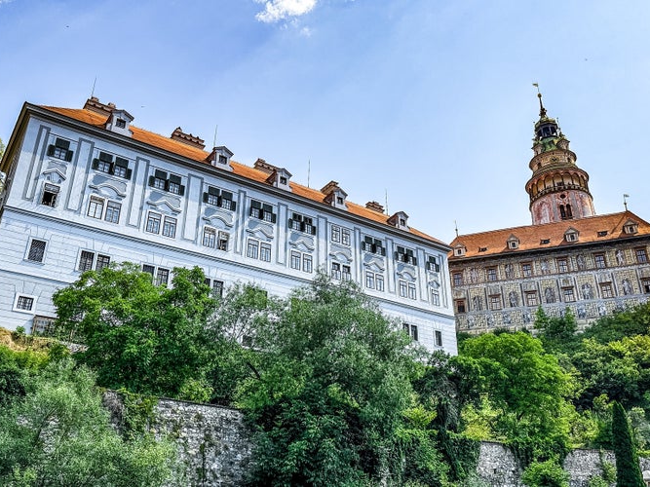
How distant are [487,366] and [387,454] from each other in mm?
11444

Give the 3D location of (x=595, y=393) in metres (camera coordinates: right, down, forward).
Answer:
(20.25, 11.19, 41.63)

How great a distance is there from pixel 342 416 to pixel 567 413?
19459 mm

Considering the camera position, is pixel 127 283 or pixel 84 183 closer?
pixel 127 283

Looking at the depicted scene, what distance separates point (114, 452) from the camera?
11511mm

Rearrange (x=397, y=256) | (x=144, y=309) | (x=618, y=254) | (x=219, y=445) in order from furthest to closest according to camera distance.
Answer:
(x=618, y=254), (x=397, y=256), (x=144, y=309), (x=219, y=445)

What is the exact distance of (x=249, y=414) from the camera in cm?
1727

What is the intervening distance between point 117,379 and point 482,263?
4978 cm

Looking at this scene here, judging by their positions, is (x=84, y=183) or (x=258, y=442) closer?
(x=258, y=442)

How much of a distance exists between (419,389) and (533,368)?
273 inches

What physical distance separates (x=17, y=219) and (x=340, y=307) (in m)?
16.2

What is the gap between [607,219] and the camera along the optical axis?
62014mm

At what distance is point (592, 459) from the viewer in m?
26.7

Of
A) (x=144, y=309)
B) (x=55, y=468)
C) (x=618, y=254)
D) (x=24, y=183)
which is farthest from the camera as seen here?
(x=618, y=254)

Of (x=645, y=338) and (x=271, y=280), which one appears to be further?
(x=645, y=338)

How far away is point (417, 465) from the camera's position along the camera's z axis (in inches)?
805

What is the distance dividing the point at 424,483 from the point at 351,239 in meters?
20.3

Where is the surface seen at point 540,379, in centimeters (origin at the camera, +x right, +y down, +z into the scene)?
(1095, 692, 2847)

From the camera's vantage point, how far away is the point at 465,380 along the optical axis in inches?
1084

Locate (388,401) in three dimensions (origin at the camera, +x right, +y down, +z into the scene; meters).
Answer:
(2.06, 5.13, 18.41)

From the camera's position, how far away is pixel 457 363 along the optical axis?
2785cm

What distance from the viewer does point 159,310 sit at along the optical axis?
19730 millimetres

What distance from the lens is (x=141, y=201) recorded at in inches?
1206
